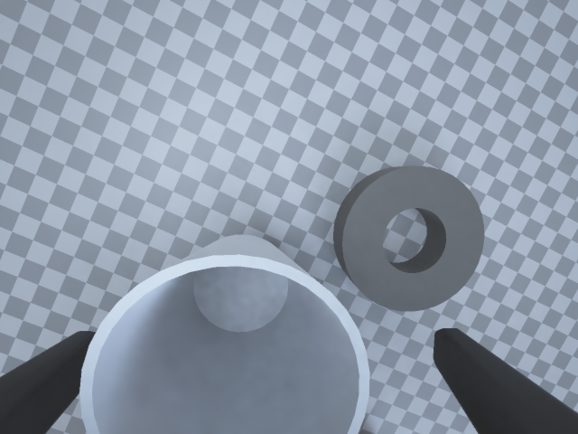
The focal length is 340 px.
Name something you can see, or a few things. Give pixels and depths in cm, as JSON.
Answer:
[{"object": "cup", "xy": [227, 351], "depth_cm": 16.3}]

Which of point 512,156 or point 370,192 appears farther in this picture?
point 512,156

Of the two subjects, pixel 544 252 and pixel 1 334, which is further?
pixel 544 252

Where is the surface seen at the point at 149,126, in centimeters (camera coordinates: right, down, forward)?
(-6.7, -4.3, 16.4)

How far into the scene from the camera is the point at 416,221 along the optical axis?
185 millimetres

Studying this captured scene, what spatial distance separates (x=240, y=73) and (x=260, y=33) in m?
0.021

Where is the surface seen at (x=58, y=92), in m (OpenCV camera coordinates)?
(-0.106, -0.057, 0.158)

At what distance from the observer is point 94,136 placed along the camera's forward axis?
6.40 inches

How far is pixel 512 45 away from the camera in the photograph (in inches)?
6.98

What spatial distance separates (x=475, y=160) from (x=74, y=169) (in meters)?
0.202

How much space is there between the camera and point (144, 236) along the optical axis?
171mm

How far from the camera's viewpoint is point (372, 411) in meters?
0.198

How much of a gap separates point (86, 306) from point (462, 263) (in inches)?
7.44

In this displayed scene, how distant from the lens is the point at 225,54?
0.164m

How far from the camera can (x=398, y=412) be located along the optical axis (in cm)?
20.0

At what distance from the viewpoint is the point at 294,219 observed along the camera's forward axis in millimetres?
178

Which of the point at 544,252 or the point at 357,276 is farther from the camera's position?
the point at 544,252

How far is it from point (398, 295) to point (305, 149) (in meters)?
0.085
